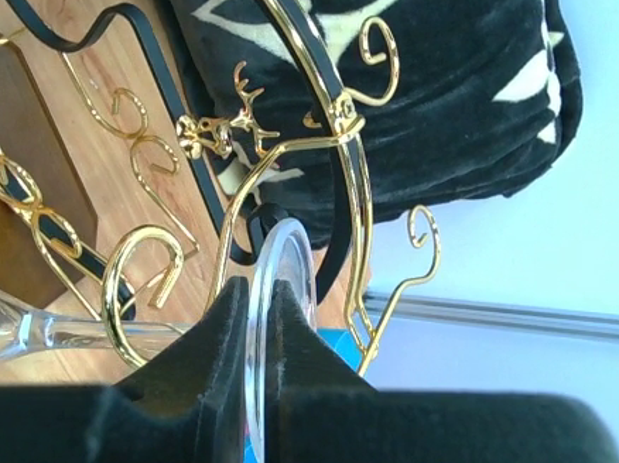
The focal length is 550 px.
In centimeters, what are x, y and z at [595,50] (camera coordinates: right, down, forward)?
(31.6, -20.1, 61.4)

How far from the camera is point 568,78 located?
0.604 m

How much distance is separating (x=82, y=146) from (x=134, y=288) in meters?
0.139

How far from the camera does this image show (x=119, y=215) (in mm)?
487

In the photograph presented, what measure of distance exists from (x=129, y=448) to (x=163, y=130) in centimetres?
52.0

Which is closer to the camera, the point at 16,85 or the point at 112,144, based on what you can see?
the point at 16,85

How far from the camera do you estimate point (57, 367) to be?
1.435 ft

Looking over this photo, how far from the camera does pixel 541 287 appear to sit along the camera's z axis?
841 millimetres

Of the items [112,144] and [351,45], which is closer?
[351,45]

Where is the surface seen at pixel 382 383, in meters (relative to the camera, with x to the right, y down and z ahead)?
(0.112, 0.236, 0.865)

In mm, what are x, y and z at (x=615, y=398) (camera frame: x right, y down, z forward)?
(400, 219, 736)

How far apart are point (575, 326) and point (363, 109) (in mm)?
560

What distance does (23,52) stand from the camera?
0.383 metres

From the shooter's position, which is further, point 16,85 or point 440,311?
point 440,311

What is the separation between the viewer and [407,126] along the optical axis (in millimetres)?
467

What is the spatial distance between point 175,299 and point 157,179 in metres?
0.123

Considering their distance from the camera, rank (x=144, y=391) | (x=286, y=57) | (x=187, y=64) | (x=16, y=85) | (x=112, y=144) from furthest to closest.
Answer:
(x=187, y=64), (x=112, y=144), (x=286, y=57), (x=16, y=85), (x=144, y=391)

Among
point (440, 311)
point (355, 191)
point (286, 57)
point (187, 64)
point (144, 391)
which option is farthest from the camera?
point (440, 311)

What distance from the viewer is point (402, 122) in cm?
46.3

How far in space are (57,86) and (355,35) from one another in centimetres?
24.1

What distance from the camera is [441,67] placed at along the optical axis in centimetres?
44.6

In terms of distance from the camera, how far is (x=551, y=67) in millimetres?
538

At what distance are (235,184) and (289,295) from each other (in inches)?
19.16
